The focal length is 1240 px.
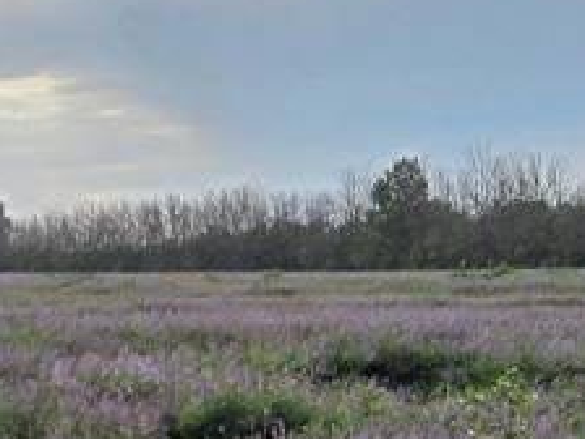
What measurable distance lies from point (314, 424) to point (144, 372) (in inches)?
57.8

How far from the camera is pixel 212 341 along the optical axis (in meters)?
9.63

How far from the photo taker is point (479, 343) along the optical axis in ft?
30.7

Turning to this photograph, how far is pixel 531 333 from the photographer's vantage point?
10462 mm

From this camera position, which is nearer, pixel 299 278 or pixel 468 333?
pixel 468 333

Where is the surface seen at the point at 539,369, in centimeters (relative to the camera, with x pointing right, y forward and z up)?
(169, 853, -101)

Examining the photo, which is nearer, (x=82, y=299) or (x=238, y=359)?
(x=238, y=359)

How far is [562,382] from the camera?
7807mm

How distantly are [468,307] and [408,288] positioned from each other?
8695 millimetres

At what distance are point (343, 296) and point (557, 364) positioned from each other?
10.9m

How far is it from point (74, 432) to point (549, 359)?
4.18 meters

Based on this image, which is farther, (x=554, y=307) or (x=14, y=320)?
(x=554, y=307)

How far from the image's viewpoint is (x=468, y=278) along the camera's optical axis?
95.1ft

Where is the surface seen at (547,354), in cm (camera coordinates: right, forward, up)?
(181, 884, -94)

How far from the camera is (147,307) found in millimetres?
15053

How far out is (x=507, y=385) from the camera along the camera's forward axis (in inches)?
146

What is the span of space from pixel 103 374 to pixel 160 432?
128 cm

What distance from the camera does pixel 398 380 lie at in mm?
8857

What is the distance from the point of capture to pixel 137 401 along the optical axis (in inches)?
243

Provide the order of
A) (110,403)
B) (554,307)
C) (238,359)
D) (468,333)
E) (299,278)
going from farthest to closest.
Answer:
1. (299,278)
2. (554,307)
3. (468,333)
4. (238,359)
5. (110,403)

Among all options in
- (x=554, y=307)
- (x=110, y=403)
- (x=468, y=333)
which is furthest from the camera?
(x=554, y=307)

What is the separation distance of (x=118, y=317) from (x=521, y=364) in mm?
4958

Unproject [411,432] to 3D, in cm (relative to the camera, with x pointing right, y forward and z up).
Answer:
(52, 545, -91)
